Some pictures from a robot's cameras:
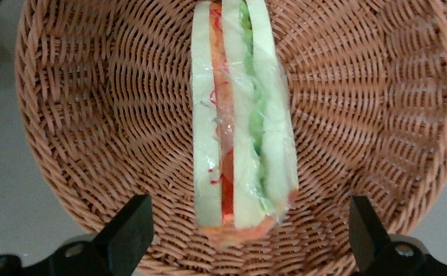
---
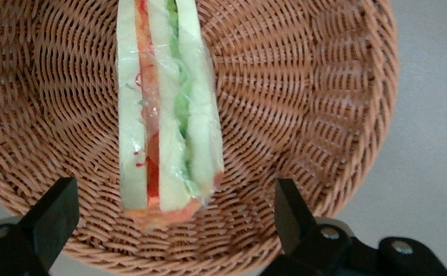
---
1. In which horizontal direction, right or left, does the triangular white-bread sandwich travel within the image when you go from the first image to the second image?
left
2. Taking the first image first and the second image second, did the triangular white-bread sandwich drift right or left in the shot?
left
